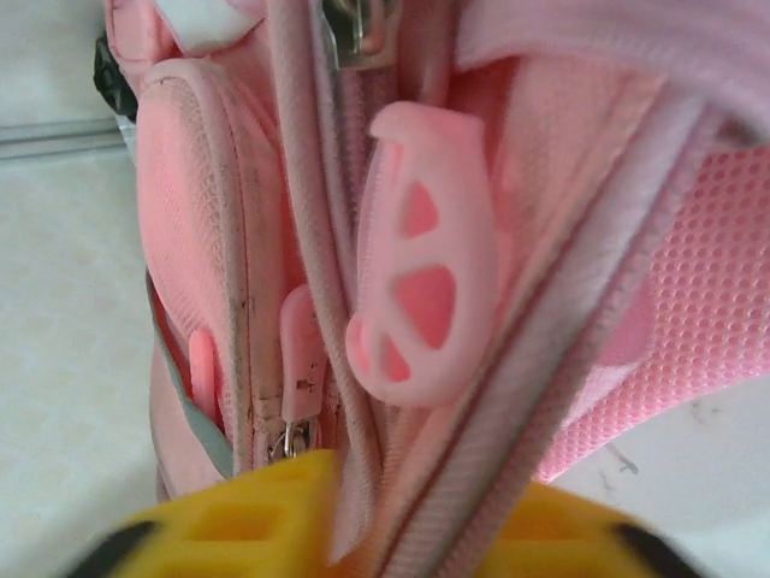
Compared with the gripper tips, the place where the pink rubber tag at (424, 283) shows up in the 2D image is higher.
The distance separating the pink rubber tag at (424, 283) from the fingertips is 0.049 metres.
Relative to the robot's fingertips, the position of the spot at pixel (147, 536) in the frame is lower.
